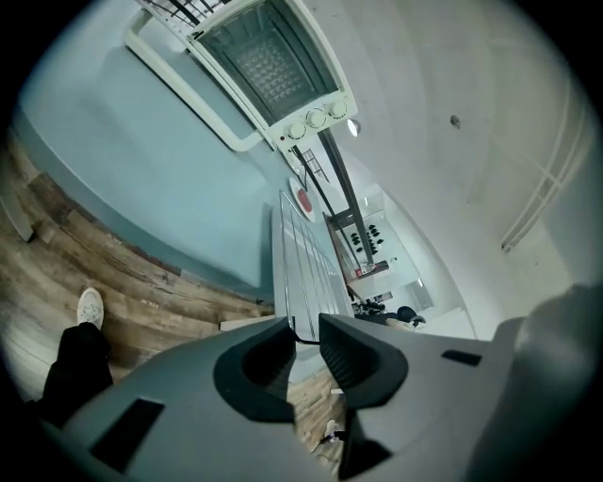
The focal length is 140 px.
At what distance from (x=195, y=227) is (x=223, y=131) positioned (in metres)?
0.148

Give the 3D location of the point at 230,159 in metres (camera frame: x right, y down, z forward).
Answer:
(-0.098, -0.114, 0.161)

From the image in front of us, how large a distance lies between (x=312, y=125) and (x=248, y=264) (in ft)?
1.264

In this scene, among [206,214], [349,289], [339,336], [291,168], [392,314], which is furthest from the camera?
[392,314]

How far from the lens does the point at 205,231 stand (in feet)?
0.319

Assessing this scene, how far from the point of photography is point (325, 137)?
2.366 ft

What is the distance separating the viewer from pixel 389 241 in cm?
410.3

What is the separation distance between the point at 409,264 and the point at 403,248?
1.738ft

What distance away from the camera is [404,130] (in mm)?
2413

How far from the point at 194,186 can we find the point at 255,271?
0.309 ft

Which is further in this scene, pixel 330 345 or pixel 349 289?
pixel 349 289

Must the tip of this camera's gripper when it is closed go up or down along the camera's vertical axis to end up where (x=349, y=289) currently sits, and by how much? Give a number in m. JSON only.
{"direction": "down", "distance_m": 0.213}

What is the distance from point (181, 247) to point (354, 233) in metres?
5.081

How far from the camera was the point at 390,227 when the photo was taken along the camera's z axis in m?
4.246

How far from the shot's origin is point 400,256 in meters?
3.748

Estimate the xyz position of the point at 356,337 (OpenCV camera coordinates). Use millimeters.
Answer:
(27, 48, 63)

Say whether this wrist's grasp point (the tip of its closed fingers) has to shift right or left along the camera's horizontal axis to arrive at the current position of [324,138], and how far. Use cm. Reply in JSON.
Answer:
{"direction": "right", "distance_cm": 11.4}

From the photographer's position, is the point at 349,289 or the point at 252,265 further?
the point at 349,289

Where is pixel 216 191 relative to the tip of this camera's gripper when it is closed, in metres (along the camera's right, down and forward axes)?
(-0.093, -0.105, 0.011)

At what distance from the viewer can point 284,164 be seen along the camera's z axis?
1.439ft

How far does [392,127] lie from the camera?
2.699m

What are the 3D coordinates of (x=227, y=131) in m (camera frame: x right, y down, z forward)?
(-0.101, -0.150, 0.144)

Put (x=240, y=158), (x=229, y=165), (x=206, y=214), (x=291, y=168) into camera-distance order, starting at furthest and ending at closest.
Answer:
(x=291, y=168) → (x=240, y=158) → (x=229, y=165) → (x=206, y=214)

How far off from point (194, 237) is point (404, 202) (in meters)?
3.428

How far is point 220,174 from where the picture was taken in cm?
13.4

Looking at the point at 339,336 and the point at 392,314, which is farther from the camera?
the point at 392,314

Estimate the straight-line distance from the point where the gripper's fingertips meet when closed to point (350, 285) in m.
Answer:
0.800
